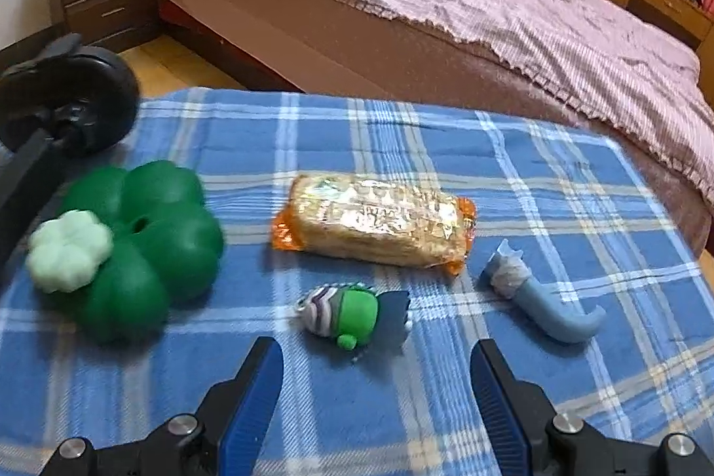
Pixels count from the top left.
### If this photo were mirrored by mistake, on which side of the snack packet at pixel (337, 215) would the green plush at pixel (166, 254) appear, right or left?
right

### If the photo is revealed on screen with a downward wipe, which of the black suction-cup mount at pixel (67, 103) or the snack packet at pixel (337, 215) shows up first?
the black suction-cup mount

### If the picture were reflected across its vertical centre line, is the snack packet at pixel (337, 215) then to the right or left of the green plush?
left

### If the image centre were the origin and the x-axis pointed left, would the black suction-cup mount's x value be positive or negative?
positive

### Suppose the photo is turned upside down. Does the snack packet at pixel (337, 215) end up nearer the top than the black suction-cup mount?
yes

